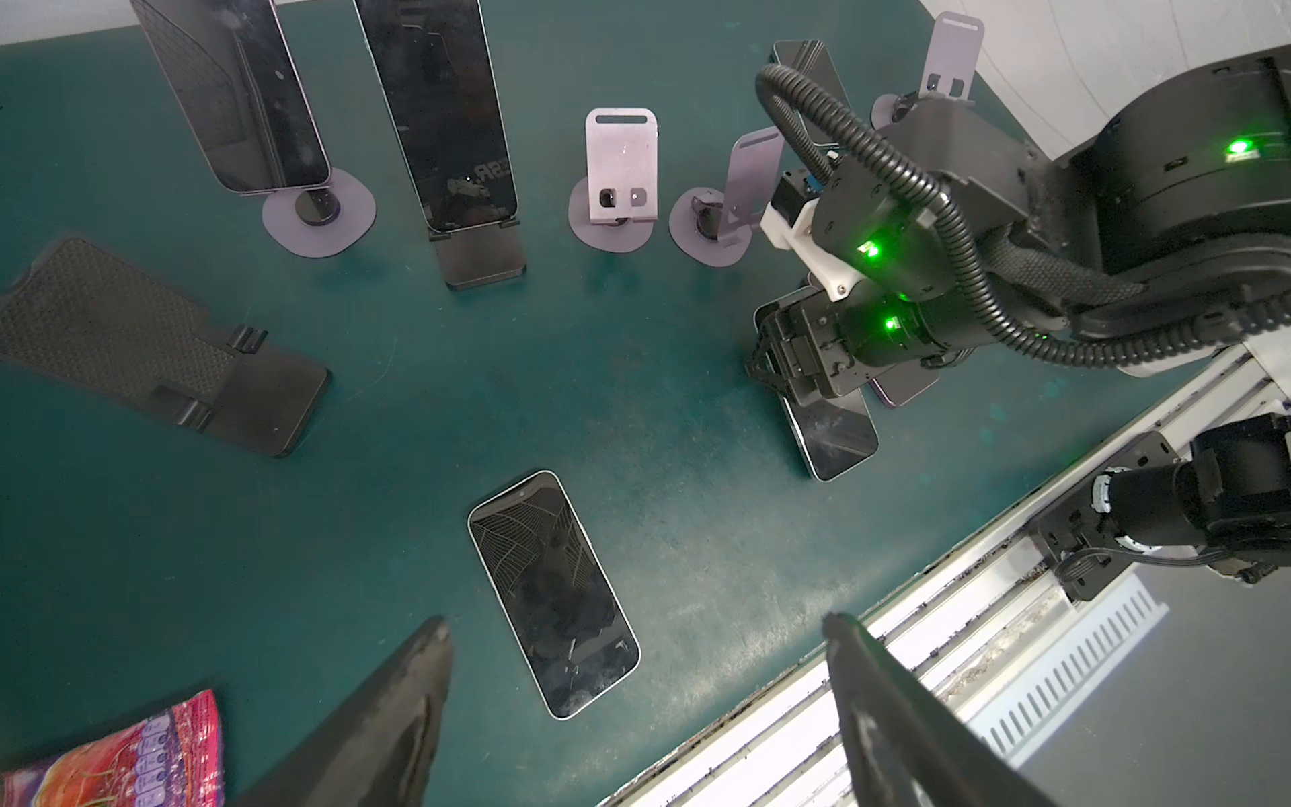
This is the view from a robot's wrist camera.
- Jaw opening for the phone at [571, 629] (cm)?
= 7.2
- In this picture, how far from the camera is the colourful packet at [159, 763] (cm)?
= 25.1
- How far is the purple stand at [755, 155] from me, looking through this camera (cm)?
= 36.6
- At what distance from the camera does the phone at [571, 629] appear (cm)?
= 32.1
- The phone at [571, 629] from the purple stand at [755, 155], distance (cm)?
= 36.7
